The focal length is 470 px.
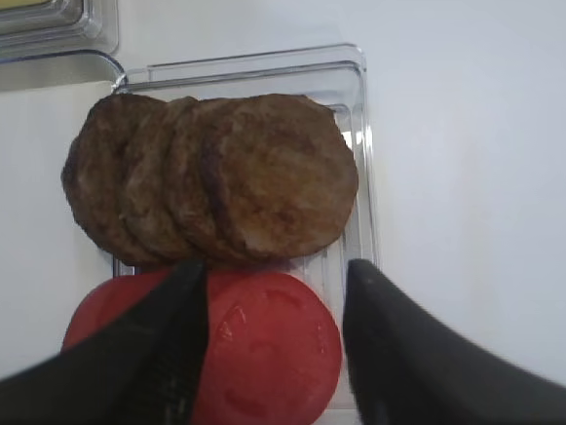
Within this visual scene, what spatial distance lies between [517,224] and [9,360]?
31.3 cm

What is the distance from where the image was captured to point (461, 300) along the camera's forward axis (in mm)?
268

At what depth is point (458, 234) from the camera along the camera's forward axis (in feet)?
0.887

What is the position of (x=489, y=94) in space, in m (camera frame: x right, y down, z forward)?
(0.118, -0.068, 0.273)

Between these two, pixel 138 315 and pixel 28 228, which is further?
pixel 28 228

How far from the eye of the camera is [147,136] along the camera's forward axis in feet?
0.768

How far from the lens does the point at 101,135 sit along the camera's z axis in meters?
0.229

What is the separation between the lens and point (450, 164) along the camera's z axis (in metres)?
0.273

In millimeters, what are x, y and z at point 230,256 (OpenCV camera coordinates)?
(-26, 22, 237)

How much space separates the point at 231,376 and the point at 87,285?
0.117m

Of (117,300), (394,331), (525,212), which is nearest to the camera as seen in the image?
(394,331)

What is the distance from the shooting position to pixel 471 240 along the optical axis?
0.883 feet

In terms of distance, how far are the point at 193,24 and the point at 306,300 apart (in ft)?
0.607

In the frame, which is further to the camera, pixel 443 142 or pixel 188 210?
pixel 443 142

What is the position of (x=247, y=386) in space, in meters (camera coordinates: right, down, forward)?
(-0.017, 0.086, 0.239)

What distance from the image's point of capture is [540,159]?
267 millimetres

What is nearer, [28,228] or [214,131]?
[214,131]

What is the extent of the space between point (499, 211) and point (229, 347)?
165 mm

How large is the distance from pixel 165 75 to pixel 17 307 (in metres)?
0.172

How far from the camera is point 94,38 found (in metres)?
0.282

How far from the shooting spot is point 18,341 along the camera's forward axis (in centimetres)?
29.9

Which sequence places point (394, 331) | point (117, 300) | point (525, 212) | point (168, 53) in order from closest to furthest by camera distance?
1. point (394, 331)
2. point (117, 300)
3. point (525, 212)
4. point (168, 53)

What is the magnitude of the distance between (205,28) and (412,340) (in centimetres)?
26.8
